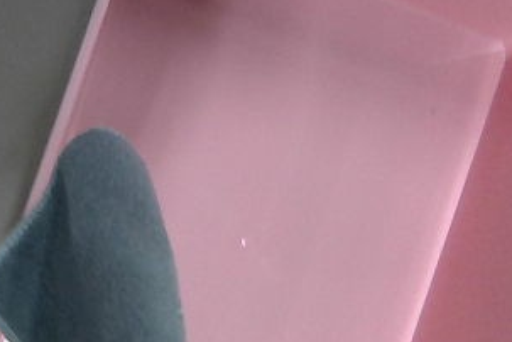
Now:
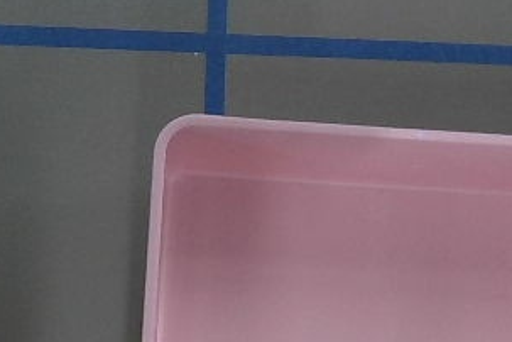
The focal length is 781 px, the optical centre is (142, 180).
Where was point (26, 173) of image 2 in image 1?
out of view
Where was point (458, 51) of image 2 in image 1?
out of view
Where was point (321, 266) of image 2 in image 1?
[258, 30]
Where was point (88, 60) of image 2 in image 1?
out of view
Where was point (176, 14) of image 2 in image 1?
out of view
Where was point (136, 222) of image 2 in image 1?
out of view
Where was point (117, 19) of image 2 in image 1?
out of view
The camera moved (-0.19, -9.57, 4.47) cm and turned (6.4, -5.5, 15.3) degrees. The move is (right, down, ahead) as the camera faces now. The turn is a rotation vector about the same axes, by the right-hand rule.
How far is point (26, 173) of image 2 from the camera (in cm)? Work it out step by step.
Match in image 1: out of view, so can't triangulate
Estimated depth ≈ 38.4 cm
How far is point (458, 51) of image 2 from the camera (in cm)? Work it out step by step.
Match in image 1: out of view, so can't triangulate
Estimated depth ≈ 39.7 cm
